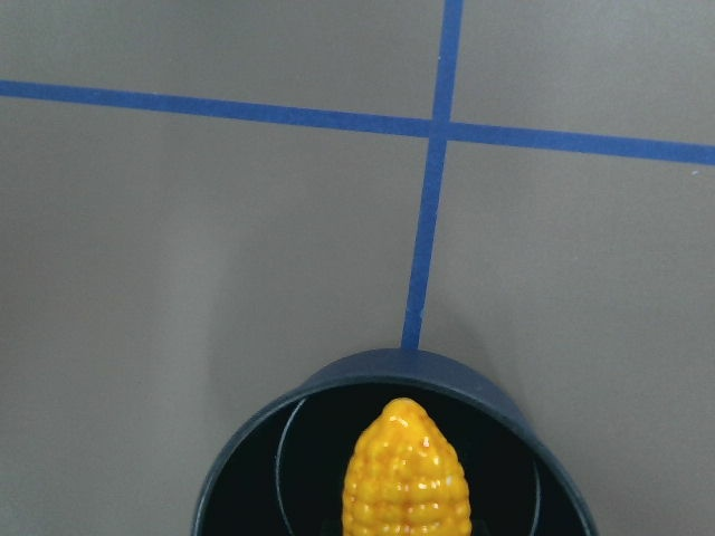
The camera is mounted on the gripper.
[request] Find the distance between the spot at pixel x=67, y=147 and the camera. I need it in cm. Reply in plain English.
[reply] It's 29.2cm away.
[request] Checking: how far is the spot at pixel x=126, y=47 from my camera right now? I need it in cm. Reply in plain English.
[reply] 28.5cm.
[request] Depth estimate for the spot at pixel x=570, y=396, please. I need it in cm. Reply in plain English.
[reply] 26.5cm, roughly.
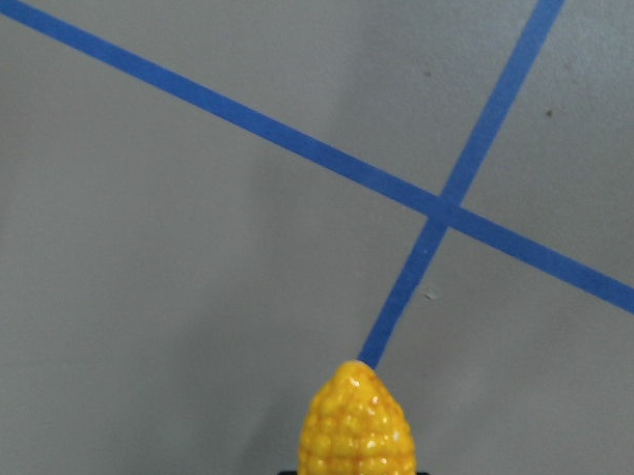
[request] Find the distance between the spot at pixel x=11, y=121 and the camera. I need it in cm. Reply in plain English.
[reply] It's 24.8cm away.
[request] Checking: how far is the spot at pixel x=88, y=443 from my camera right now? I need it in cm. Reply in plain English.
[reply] 25.9cm.
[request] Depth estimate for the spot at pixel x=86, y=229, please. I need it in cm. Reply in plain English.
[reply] 24.7cm, roughly.
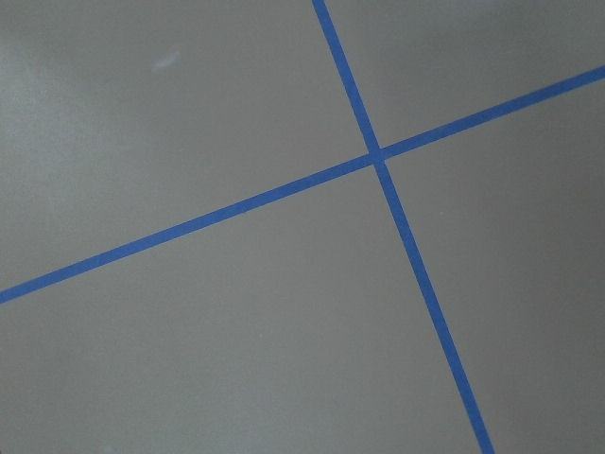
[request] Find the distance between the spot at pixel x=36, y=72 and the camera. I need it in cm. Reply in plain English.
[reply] It's 38.7cm away.
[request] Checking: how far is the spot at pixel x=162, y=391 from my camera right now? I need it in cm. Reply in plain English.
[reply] 37.9cm.
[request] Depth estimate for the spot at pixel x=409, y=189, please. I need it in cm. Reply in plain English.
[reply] 37.2cm, roughly.
